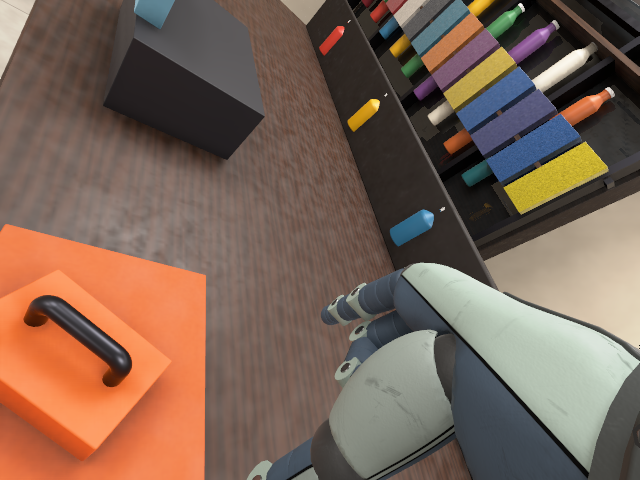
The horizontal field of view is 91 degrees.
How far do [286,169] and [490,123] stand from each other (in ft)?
5.141

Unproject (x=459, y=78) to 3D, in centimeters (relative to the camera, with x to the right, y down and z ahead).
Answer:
(99.4, -115.1, 222.5)

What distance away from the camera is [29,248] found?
0.324 metres

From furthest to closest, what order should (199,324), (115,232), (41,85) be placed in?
(41,85), (115,232), (199,324)

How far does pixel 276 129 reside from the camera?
3.849ft

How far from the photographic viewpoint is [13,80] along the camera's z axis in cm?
56.3

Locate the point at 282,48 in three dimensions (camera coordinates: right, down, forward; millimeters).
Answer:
(-199, -1015, 1656)

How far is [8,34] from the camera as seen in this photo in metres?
1.686

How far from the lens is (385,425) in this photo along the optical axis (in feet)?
0.235

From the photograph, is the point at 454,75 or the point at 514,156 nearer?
the point at 514,156

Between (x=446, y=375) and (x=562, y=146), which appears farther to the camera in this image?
(x=562, y=146)

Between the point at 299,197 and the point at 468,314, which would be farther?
the point at 299,197

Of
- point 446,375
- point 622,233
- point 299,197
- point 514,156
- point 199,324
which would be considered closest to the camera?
point 446,375

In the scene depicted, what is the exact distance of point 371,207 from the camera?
146.0 centimetres

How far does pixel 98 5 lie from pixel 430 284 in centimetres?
113.2

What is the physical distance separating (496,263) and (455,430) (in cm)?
292.6

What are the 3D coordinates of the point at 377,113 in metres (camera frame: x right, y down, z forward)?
(0.287, -0.631, 1.557)

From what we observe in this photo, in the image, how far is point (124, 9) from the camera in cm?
78.2

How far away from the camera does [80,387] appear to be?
25.3 cm

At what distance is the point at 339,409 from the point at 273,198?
2.936ft

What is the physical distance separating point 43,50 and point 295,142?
2.483 ft

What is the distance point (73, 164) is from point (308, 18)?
4180 millimetres

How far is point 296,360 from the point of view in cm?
70.9
